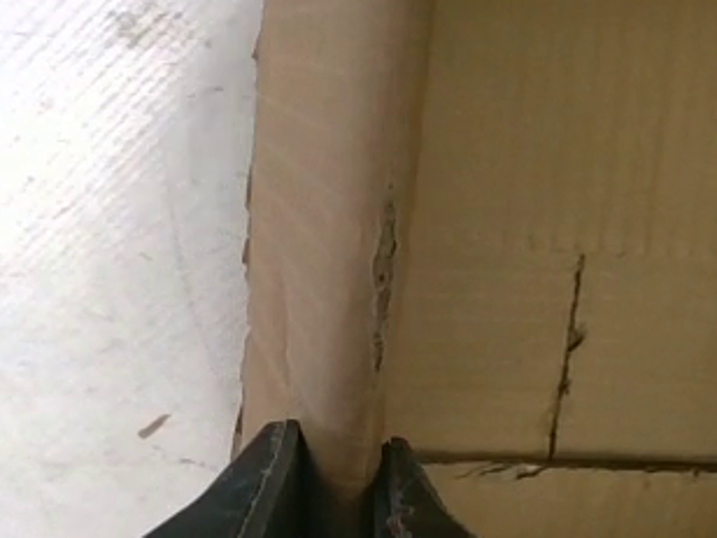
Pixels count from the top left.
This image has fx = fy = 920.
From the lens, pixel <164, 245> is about 29.3 cm away.
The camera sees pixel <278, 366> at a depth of 16.0 cm.
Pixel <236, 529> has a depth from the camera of 9.8 cm.
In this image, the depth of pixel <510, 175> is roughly 29.0 cm.
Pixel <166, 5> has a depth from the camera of 27.5 cm.
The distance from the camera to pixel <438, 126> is 28.3 cm.
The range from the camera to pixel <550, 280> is 29.9 cm.
